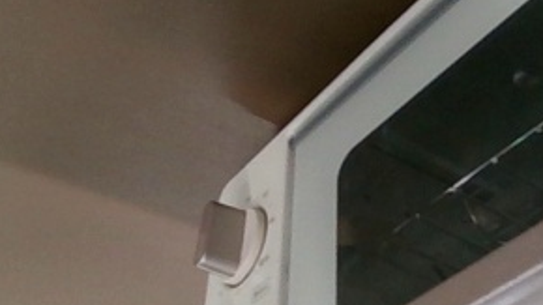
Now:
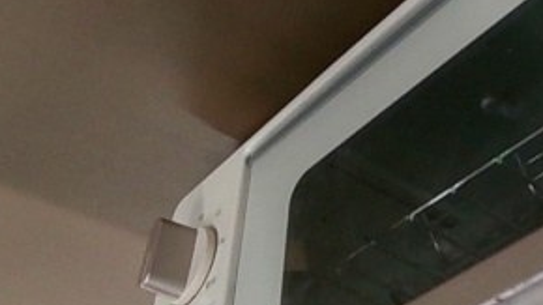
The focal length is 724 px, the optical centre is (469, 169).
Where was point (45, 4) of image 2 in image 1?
[92, 0]
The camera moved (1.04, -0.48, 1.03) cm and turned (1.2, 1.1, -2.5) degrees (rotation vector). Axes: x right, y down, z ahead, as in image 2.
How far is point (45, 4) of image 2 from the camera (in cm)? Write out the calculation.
Same point in image 1: (92, 0)
Lens distortion: small
Without the rotation = (92, 0) rotated by (-1.2, -1.1, 2.5) degrees = (84, -2)
Disparity in x = 84 − 45 = 39 px
Pixels from centre = 84 − 469 = -385 px
Depth = (focal length × move right − pixels from centre × move ahead) / disparity = (724 × 1.04 − (-385) × 1.03) / 39 = (752.96 − (-396.55)) / 39 = 1149.51 / 39 = 29.5 cm
